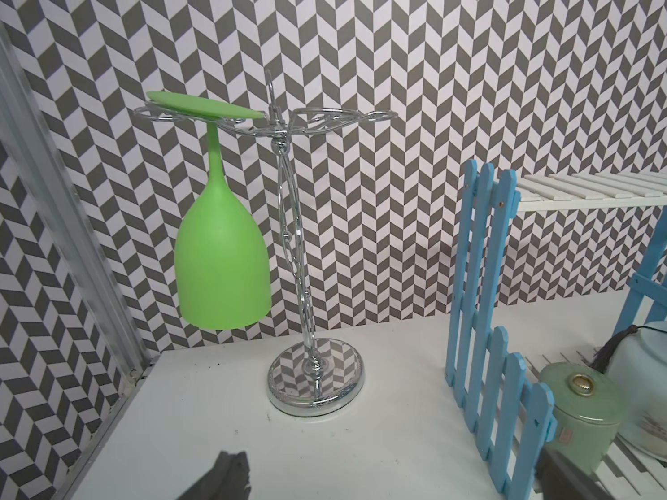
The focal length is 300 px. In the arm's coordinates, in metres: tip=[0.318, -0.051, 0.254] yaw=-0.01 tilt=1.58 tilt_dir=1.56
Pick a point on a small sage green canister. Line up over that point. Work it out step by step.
Small sage green canister: at (589, 398)
Spot straight below the gripper: below the image
Offset right in the image ≈ 0.213 m
Offset up in the image ≈ 0.167 m
Image right, in the arm's axes = (cos(yaw), sin(yaw)) = (cos(-0.01), sin(-0.01)) = (1.000, -0.010)
Image up, in the arm's axes = (-sin(yaw), cos(yaw)) = (0.010, 1.000)
Move = offset right × image right + offset up × image up = 0.213 × (1.000, -0.010) + 0.167 × (0.010, 1.000) = (0.215, 0.165) m
New position = tip + move = (0.318, -0.051) + (0.215, 0.165) = (0.533, 0.114) m
Length of the move = √(0.215² + 0.165²) = 0.271 m
Lined up to begin with (within 0.02 m)? 0.271 ≥ 0.02, so no
